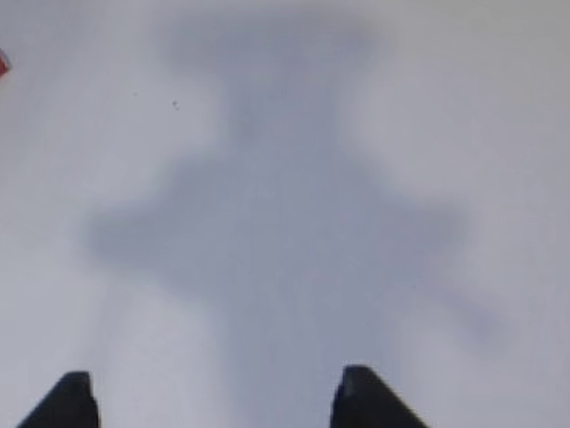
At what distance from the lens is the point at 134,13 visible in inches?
14.13

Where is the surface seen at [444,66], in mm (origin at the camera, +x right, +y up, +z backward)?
(75, 70, -374)

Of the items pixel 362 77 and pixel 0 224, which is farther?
pixel 362 77

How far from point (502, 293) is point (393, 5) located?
0.145 meters

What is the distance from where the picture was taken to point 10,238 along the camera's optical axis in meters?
0.334

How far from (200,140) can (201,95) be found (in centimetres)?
2.2

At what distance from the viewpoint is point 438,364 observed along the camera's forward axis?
0.350 m

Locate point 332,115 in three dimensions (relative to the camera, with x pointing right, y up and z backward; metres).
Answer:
(0.022, 0.046, -0.363)

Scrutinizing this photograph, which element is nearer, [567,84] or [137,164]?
[137,164]

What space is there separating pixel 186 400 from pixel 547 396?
0.531ft

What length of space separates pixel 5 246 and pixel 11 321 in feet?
0.110

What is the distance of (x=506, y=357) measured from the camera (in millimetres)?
355

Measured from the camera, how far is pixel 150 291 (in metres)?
0.338

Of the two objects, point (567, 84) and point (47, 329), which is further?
point (567, 84)

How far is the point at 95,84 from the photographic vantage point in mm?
351

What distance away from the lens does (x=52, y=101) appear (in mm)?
347

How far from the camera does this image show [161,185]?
0.347 metres

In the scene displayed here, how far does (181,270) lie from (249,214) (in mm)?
41

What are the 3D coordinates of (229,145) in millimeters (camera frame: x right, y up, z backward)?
(-26, 32, -354)

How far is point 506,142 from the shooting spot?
1.220 ft

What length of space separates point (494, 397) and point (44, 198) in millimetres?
221
